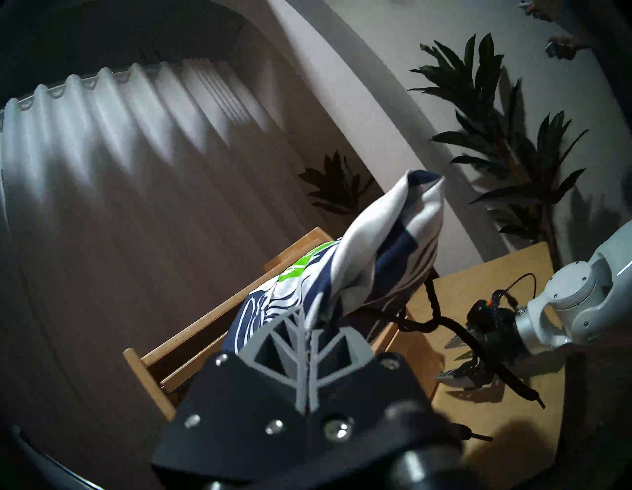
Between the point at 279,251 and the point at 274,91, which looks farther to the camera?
the point at 274,91

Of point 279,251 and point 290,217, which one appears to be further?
point 290,217

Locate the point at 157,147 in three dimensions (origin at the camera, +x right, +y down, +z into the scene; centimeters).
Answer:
(-91.5, -56.7, 130.8)

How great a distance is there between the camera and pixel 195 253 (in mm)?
1188

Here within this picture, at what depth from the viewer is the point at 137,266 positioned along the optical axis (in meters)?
1.011

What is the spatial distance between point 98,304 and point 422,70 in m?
1.768

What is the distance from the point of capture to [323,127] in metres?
1.781

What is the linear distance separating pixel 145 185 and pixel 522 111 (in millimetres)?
1984

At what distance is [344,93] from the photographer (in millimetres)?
1022

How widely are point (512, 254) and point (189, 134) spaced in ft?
5.911

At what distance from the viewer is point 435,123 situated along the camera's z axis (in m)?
1.286

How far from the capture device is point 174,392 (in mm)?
263

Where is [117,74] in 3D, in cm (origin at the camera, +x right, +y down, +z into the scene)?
(-136.2, -118.1, 132.1)

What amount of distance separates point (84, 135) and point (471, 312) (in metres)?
1.813

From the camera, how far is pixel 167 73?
1.549m

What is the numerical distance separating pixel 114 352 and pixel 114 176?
0.865 meters

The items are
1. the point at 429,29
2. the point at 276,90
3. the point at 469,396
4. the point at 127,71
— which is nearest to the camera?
the point at 469,396

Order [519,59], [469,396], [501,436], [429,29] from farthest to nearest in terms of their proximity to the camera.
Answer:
1. [429,29]
2. [519,59]
3. [469,396]
4. [501,436]

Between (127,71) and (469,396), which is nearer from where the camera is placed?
(469,396)

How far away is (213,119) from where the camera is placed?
5.364ft

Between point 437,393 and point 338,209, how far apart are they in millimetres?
1331

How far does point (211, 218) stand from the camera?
1.318 m

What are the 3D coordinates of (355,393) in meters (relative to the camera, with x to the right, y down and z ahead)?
(0.012, 0.040, 0.061)
